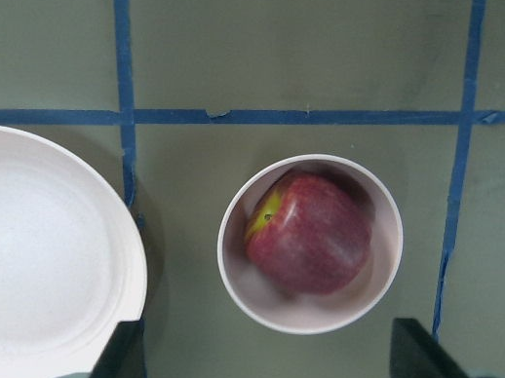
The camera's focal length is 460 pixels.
**from the fingertips, is the bowl at (293, 314) under 29 cm away**
Yes

